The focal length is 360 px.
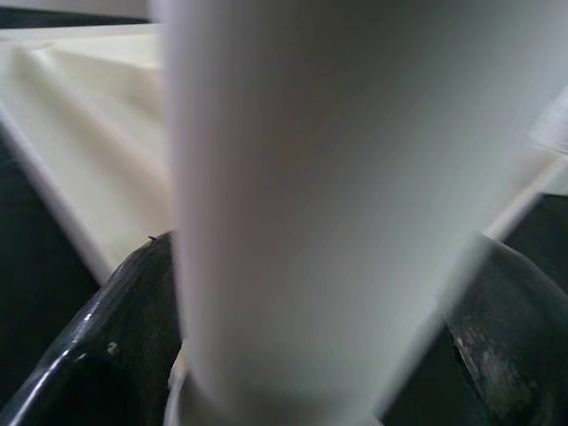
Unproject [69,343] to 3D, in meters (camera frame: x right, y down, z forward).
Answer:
(-0.037, 0.023, 0.062)

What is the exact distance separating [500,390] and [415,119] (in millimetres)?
56

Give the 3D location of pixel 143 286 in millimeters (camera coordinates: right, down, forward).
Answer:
(-26, 14, 65)

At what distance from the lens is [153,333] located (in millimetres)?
69

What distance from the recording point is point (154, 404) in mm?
67

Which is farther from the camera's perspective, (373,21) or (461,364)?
(461,364)

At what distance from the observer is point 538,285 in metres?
0.069

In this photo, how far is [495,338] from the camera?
6.4 centimetres

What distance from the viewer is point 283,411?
6.3 cm

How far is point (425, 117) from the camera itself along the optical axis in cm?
6.9

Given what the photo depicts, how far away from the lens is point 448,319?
70 millimetres

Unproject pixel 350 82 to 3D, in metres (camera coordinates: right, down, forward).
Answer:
(0.012, -0.022, 0.064)

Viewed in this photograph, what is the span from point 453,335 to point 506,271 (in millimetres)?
17

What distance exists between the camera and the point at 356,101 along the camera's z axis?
0.220ft

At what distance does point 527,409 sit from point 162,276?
0.232ft

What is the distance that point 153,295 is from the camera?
0.065 metres

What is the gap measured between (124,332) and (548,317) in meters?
0.074
